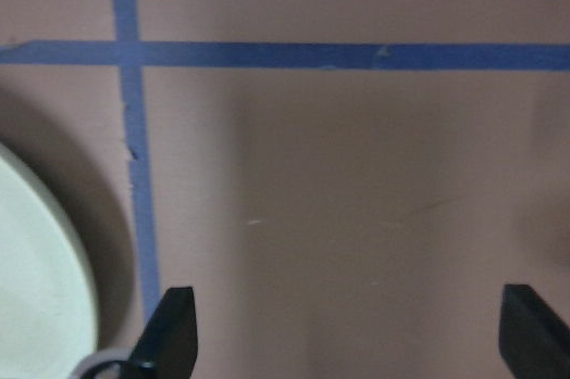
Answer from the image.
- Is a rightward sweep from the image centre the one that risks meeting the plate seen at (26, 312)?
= no
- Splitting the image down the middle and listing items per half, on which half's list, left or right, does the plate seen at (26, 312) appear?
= left
